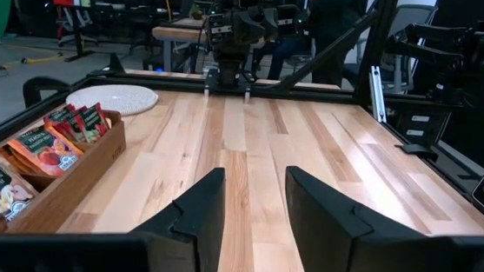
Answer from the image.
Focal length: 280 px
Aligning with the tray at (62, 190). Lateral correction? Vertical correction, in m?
0.20 left / 0.11 down

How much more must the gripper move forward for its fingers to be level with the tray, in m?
0.17

